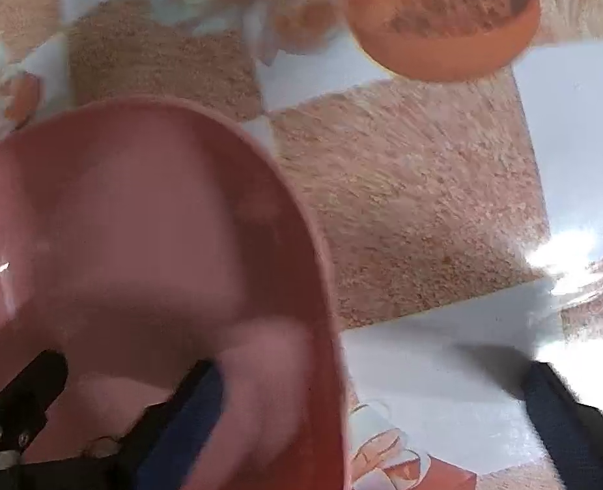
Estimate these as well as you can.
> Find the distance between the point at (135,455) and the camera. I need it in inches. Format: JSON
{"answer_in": 3}
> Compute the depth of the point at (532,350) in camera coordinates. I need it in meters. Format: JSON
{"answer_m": 0.11}
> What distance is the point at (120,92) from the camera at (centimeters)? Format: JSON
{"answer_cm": 12}
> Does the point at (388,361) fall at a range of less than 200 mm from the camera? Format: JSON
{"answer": true}
